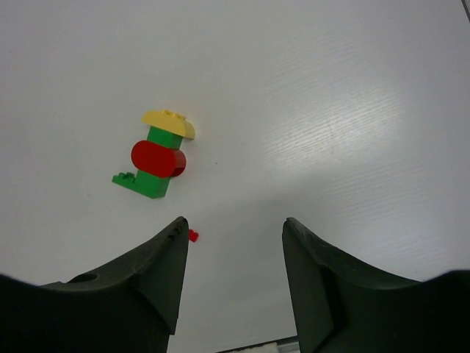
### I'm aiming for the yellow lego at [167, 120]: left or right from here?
Should be left.

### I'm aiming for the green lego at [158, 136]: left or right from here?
Should be left.

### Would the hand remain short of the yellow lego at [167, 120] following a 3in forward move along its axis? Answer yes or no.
Yes

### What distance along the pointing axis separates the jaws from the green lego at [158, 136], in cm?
It's 18.4cm.

